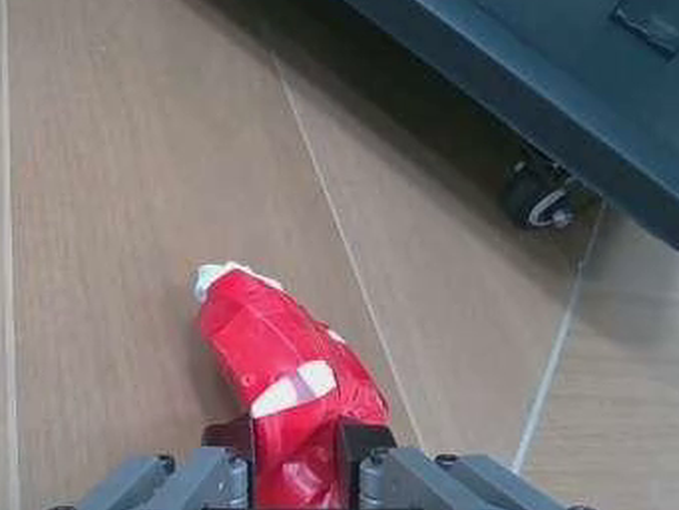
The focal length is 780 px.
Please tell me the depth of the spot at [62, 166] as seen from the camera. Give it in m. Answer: I'd estimate 0.283 meters.
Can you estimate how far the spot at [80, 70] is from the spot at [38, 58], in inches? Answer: Looks like 0.7 inches.
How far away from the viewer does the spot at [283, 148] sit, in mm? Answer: Approximately 364 millimeters.
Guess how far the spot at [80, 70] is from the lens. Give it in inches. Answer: Depth: 12.8 inches.
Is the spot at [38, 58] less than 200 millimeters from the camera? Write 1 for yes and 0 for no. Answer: 0
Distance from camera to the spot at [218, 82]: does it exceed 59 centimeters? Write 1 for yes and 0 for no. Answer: 0
